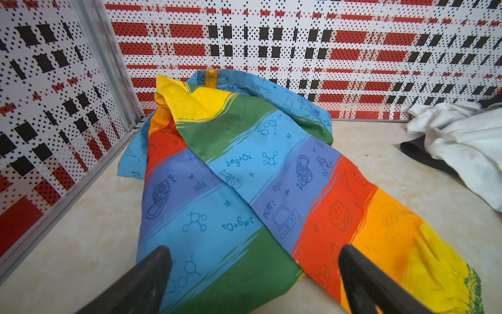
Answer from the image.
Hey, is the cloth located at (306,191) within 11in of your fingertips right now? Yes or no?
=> yes
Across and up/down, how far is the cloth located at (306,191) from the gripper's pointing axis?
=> 2.3in to the right and 1.3in down
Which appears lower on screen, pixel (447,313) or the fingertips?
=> pixel (447,313)
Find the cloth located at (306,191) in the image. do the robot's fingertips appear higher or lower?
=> lower
